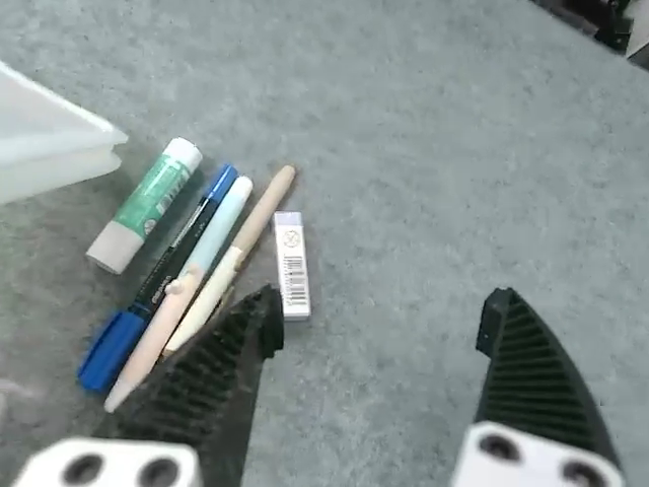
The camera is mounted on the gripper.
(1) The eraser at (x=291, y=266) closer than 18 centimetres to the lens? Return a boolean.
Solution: false
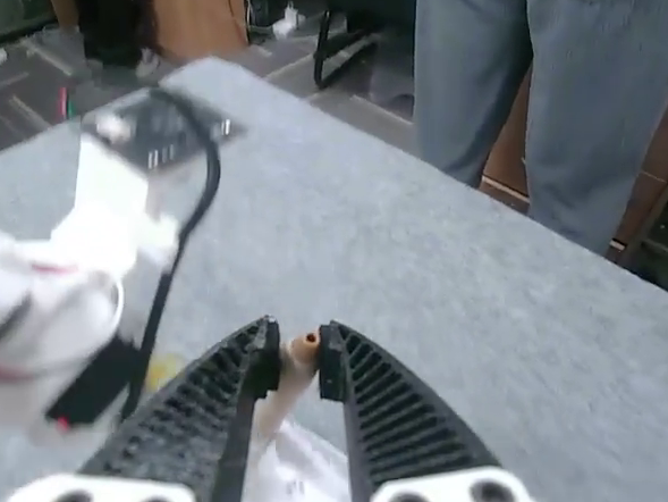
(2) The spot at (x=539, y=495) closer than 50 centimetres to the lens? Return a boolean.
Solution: true
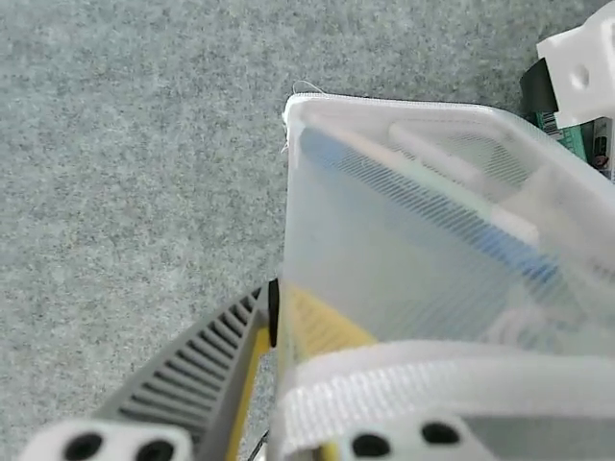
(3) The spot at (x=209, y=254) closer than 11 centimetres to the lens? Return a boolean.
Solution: false
